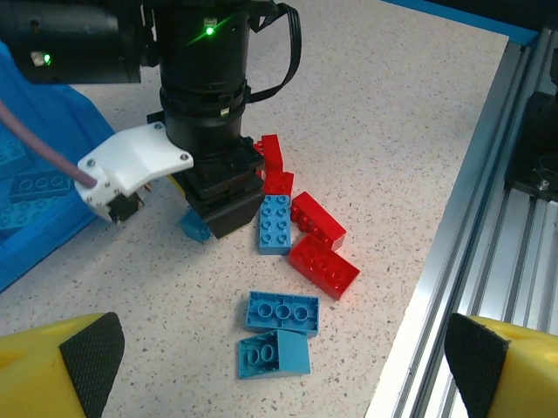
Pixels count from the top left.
(1) Left or right: which direction should I push the blue tray at column 33, row 208 to widen its gap from the photo's centre line?
Solution: Left.
(2) Suppose a sheet of paper hides the photo's right half. Would most of the blue tray at column 33, row 208 be hidden?
Solution: No.
